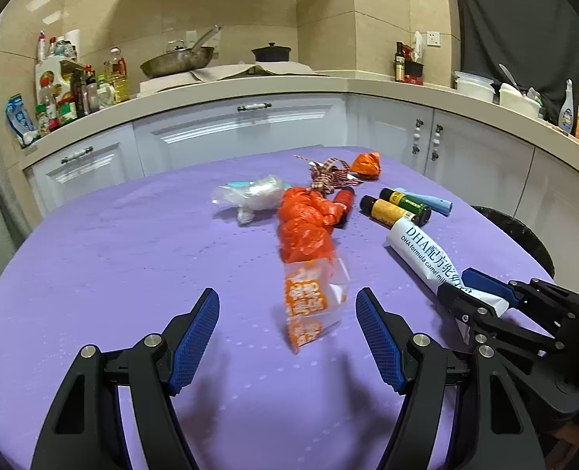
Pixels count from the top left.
**Question:** depth of the spot at x=290, y=180
I need it in millimeters.
**Answer:** 366 millimetres

**Question:** depth of the spot at x=330, y=423
I need it in millimeters.
**Answer:** 104 millimetres

**Question:** depth of the spot at x=246, y=424
I need it in millimeters.
**Answer:** 104 millimetres

